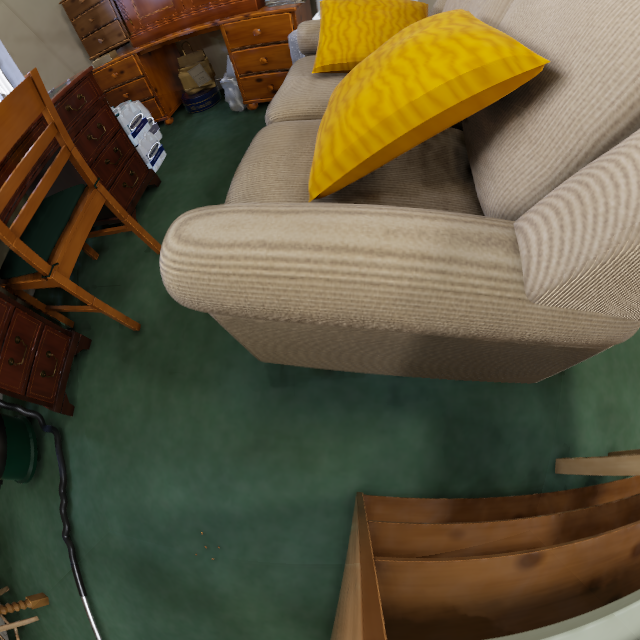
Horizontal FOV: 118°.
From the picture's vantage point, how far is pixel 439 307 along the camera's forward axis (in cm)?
38.6

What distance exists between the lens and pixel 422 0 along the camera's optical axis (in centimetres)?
105.3

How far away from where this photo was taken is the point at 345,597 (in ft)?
1.268

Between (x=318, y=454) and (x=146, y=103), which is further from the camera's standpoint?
(x=146, y=103)

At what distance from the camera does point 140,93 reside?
1.399m

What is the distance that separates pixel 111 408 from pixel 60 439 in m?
0.337

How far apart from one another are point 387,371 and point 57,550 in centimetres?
157.7

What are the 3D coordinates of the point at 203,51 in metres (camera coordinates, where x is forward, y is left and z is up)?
(1.377, 0.752, 1.733)

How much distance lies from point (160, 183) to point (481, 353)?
1668 millimetres

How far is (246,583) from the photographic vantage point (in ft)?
2.298

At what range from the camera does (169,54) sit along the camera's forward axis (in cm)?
139.3

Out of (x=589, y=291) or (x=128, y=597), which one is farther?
(x=128, y=597)

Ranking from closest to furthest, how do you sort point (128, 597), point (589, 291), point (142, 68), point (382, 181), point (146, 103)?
point (589, 291) → point (382, 181) → point (128, 597) → point (142, 68) → point (146, 103)

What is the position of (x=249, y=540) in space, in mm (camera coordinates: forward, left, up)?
(760, 213, -667)

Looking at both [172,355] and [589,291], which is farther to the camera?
[172,355]

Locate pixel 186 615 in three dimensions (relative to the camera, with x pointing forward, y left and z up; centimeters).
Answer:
(64.6, 45.6, -100.8)

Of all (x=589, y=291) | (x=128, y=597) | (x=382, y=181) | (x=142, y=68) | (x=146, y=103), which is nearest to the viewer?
(x=589, y=291)

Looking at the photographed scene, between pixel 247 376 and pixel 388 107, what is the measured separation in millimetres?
835

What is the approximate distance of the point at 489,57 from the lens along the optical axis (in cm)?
26.7

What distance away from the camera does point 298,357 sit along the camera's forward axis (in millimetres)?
784

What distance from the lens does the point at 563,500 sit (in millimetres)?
638

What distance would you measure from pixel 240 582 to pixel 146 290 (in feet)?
3.736

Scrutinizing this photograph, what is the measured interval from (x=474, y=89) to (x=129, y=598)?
1676 mm
